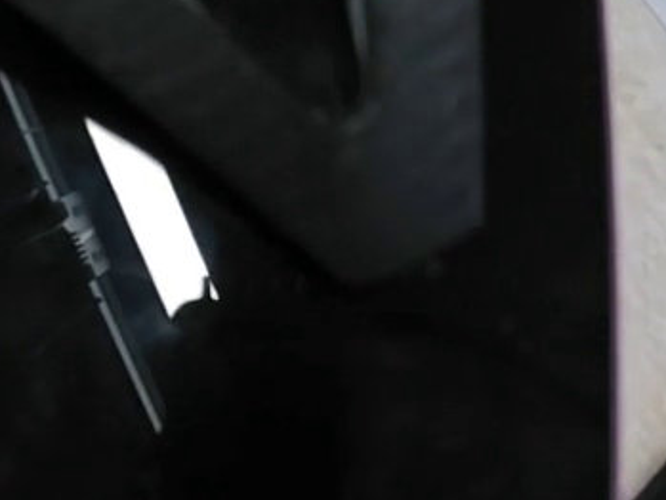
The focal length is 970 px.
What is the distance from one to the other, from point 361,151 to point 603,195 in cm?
2.7

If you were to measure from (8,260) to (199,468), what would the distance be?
27 mm

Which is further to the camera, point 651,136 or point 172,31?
point 651,136

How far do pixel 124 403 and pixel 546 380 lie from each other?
0.135 feet

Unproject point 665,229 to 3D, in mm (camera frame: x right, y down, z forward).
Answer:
(166, -9, 479)

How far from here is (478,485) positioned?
0.307ft

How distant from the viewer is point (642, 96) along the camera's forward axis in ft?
1.783

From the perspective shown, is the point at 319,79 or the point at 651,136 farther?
the point at 651,136

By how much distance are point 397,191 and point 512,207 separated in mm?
13

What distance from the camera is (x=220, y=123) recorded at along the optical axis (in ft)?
0.281

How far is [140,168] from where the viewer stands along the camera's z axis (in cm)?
9.4

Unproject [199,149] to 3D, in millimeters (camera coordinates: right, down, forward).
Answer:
(-12, -9, 87)

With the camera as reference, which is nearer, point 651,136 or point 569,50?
point 569,50

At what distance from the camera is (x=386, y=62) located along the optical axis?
0.282 ft

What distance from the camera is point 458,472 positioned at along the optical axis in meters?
0.093

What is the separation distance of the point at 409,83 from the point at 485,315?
2.4cm

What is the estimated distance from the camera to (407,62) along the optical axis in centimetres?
8.6

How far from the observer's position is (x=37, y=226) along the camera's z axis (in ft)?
0.303

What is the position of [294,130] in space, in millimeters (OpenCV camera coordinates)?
(-3, -11, 87)

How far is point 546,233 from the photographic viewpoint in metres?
0.097
